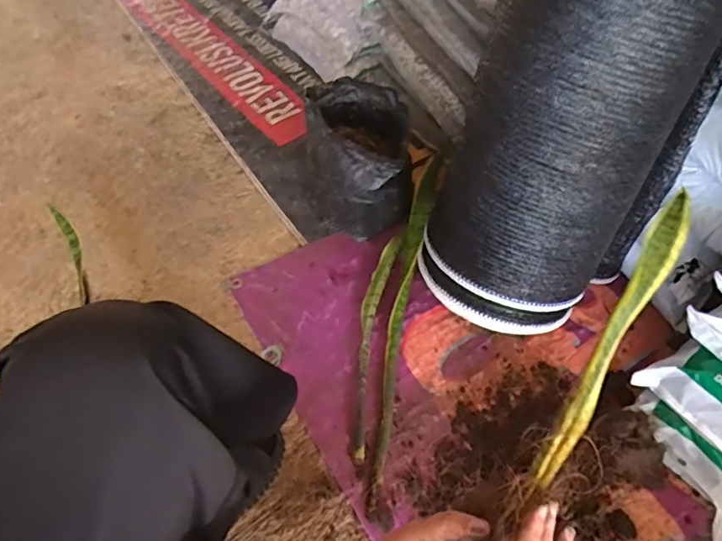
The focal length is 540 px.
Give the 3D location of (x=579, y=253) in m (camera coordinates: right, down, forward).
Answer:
(0.285, -0.022, 0.688)

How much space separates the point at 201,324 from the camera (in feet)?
1.411

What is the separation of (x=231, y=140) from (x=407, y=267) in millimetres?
447

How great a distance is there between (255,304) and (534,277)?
43.3 cm

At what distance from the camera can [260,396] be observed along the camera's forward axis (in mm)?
525

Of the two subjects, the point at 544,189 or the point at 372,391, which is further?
the point at 372,391

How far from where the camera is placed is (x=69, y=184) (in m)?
0.986

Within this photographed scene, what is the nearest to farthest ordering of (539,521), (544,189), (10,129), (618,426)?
1. (539,521)
2. (544,189)
3. (618,426)
4. (10,129)

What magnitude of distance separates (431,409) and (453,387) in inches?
1.94

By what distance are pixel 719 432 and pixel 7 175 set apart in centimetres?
124.4

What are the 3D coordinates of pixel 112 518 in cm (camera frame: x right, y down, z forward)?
(-15.0, 15.0, 33.8)

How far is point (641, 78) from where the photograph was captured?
22.00 inches

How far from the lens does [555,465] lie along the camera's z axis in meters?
0.355

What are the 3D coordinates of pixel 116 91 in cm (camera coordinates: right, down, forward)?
(-50.9, -37.5, 116.6)

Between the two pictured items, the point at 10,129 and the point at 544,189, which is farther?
the point at 10,129

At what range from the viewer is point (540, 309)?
0.744 meters

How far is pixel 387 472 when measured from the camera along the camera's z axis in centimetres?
71.4

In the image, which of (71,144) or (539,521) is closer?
(539,521)

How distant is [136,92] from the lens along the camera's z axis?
1.153m

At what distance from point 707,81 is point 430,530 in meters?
0.632

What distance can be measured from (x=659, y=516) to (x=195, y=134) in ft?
3.310

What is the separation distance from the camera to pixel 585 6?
532mm

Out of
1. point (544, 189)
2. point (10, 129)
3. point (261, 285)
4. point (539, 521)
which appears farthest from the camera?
point (10, 129)
